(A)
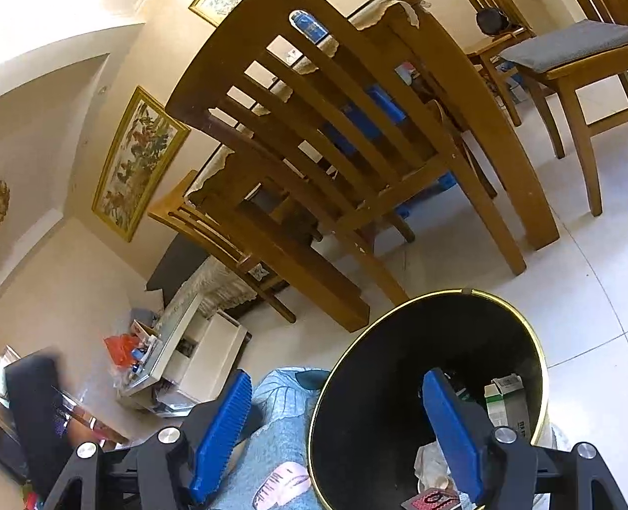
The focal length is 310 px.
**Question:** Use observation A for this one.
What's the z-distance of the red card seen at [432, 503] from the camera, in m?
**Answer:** around 0.241m

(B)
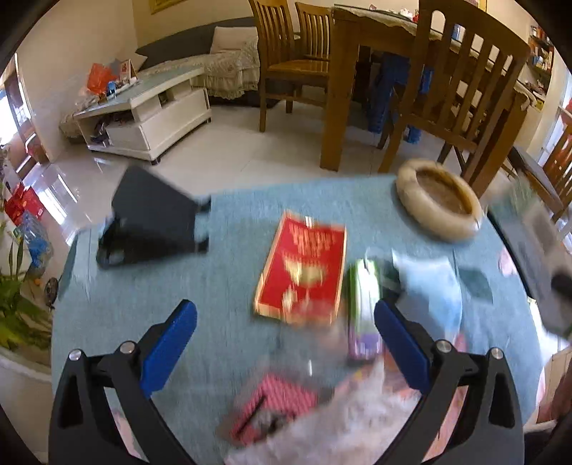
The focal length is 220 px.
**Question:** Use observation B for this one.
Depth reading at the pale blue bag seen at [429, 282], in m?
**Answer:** around 0.133m

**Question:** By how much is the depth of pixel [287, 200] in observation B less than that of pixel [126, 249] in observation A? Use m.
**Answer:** 3.250m

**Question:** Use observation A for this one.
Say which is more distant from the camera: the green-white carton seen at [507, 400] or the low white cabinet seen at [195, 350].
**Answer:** the low white cabinet

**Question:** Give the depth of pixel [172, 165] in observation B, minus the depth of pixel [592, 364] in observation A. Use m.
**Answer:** 0.681m

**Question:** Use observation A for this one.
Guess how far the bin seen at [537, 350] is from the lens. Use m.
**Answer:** around 0.170m

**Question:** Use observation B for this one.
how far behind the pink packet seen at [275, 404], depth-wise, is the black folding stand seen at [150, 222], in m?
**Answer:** around 0.048m

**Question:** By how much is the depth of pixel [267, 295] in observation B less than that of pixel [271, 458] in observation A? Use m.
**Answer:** 0.094m

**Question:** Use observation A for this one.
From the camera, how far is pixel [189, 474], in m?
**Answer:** around 0.069m

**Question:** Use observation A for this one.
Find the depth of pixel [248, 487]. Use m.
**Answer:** around 0.251m

